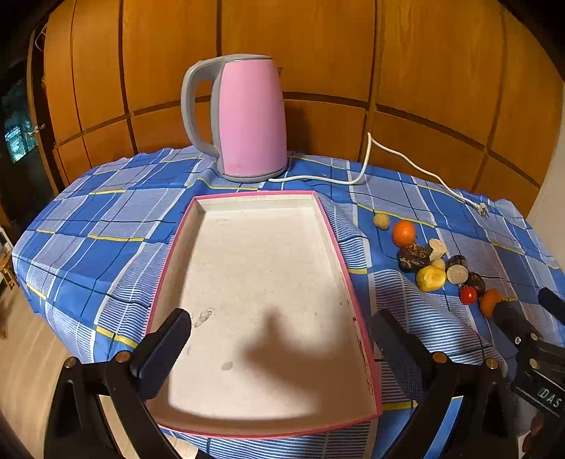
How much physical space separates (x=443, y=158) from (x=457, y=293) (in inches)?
16.43

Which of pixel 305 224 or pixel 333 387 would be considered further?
pixel 305 224

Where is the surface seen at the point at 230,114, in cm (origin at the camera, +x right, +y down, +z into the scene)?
(-8.4, -21.9, 30.8)

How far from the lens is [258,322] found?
19.7 centimetres

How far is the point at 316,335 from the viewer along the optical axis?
18.8 centimetres

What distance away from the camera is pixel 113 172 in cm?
51.4

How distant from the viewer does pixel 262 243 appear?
0.276m

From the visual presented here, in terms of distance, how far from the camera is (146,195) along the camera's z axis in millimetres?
382

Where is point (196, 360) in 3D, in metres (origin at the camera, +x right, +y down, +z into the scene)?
(-0.076, 0.103, 0.166)

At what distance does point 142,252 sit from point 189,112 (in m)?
0.236

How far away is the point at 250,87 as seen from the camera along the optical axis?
0.919 feet

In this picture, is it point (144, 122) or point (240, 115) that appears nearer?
point (240, 115)

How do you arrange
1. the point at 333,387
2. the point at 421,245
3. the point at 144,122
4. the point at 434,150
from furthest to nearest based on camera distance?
the point at 144,122 → the point at 434,150 → the point at 421,245 → the point at 333,387

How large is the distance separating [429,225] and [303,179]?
25.7 centimetres

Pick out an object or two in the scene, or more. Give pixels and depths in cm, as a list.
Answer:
- smooth pink electric kettle (250, 119): 31.7 cm

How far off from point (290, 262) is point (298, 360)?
0.116 metres

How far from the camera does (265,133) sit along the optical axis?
13.48 inches

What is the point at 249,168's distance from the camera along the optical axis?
37.5 centimetres
